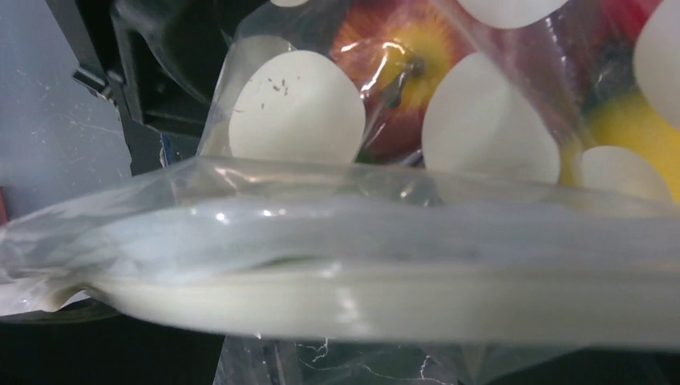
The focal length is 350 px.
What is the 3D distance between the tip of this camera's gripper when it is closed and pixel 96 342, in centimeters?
10.0

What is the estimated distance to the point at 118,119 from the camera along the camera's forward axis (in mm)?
312

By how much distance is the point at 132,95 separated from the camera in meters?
0.12

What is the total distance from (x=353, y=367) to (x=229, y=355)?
12.2cm

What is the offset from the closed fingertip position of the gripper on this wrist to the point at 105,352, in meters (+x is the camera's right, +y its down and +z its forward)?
(-0.039, 0.008, -0.090)

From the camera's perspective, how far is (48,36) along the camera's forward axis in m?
0.36

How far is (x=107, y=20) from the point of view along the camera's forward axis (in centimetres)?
10.1

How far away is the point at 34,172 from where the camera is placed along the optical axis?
0.43 m

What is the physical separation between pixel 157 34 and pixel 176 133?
0.272ft

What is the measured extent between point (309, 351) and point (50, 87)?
396 mm

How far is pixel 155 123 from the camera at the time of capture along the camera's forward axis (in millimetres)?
144

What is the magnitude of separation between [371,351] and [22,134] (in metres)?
0.51

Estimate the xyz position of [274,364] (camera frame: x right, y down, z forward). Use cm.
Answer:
(-5.0, 12.7, 26.1)

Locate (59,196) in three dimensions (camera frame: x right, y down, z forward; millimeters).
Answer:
(-328, 1, 402)

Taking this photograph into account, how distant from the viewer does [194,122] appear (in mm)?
147

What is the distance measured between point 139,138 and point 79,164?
120mm

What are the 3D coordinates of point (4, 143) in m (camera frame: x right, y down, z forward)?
(-0.457, -0.071, 0.468)

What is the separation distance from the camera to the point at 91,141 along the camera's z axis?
343 mm

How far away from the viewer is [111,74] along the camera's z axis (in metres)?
0.12

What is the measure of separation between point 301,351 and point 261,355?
0.04 meters
